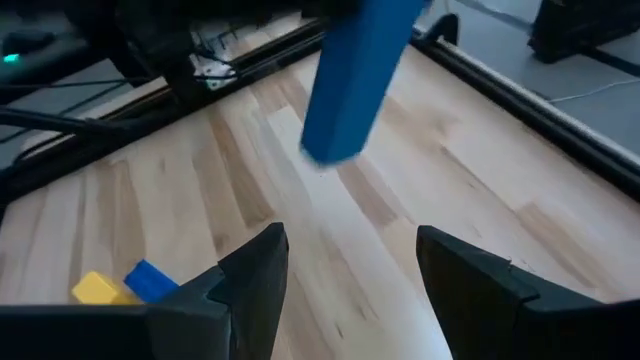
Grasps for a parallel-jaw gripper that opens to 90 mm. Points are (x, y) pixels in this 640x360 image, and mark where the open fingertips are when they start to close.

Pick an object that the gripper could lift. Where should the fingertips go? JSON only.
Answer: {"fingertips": [[92, 317], [126, 278]]}

